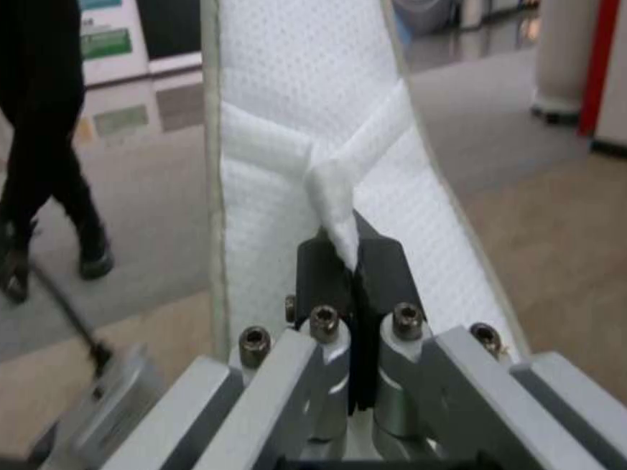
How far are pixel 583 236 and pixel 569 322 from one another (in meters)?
0.311

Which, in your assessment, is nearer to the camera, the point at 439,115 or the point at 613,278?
the point at 613,278

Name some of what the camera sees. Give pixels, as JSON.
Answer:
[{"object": "white slipper", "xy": [304, 82]}]

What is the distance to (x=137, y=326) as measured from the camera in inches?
37.42

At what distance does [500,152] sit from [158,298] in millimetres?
1370

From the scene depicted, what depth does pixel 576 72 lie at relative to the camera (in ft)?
5.433

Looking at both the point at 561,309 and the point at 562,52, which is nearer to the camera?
the point at 561,309

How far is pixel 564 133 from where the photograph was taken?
1471 millimetres

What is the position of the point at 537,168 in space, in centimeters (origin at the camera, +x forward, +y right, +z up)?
(126.2, 82.5, 18.3)

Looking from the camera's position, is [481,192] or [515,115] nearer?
[481,192]

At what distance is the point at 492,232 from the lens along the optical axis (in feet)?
3.271

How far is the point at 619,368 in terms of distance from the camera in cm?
61.2

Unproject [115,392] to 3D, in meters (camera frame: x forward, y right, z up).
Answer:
(0.142, -0.083, -0.049)

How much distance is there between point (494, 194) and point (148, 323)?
113.5cm

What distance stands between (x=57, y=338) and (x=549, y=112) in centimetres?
220.0

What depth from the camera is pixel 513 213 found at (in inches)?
41.62

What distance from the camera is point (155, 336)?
2.961 ft

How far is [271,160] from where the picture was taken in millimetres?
155
